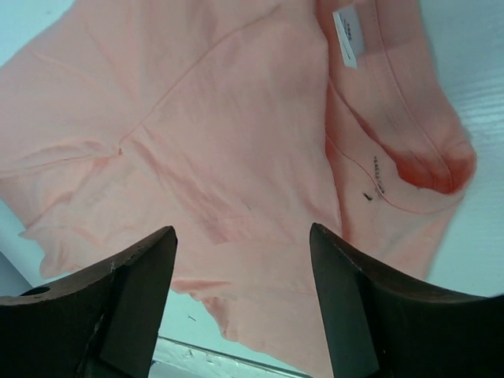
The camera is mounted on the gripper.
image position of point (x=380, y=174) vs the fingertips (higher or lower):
higher
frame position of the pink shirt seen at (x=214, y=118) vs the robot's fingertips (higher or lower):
higher
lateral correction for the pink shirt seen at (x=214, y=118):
left 0.02 metres
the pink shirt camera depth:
0.22 metres
